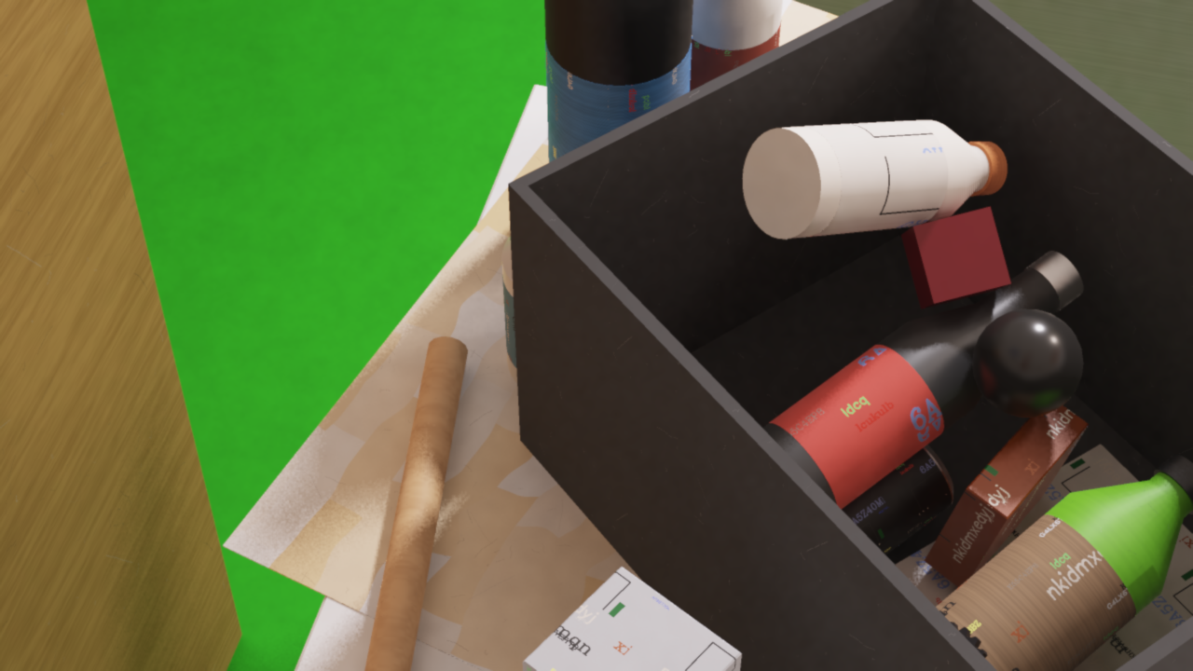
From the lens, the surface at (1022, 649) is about 103.4 centimeters away.
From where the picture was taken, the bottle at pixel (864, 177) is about 106.6 centimeters away.
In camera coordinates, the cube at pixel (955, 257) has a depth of 111.1 centimeters.
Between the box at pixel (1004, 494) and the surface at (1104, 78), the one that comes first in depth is the box at pixel (1004, 494).
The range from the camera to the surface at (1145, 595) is 105.5 centimeters.
